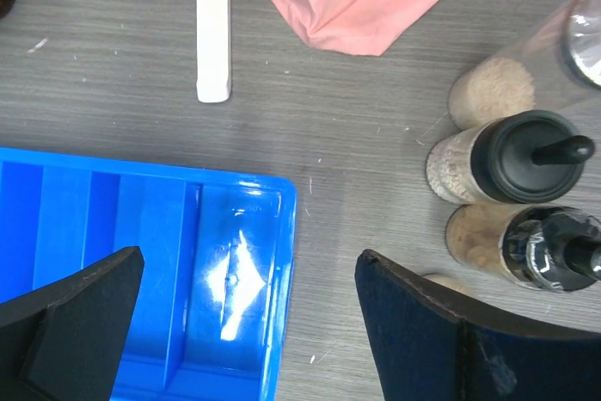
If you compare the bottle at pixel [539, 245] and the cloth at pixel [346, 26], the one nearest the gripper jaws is the bottle.
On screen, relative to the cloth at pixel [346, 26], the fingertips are lower.
